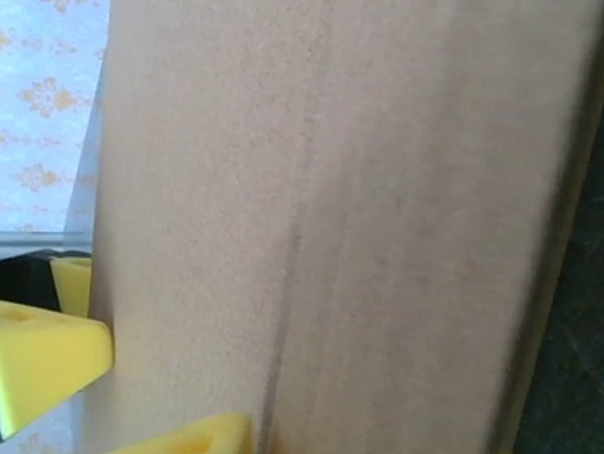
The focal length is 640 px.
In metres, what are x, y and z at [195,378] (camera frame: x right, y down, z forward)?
(-0.023, 0.033, 0.140)

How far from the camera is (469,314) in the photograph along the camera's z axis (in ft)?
0.181

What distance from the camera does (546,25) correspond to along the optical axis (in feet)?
0.163

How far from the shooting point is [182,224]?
0.154 m

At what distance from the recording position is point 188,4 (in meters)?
0.154

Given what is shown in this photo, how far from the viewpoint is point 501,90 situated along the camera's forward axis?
0.052m

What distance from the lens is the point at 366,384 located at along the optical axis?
0.068 metres

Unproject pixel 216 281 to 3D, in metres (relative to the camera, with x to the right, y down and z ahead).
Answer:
(-0.018, 0.011, 0.132)

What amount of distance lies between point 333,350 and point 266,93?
5.4cm

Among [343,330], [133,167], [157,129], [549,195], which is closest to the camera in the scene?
[549,195]

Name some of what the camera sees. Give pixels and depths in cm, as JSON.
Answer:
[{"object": "box", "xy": [397, 59], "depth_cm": 6.4}]

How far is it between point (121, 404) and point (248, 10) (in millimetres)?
133

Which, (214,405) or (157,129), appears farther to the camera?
(157,129)

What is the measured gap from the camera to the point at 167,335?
6.34 inches

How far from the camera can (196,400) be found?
138mm

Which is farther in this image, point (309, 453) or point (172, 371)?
point (172, 371)

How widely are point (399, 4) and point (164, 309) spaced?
0.119 m
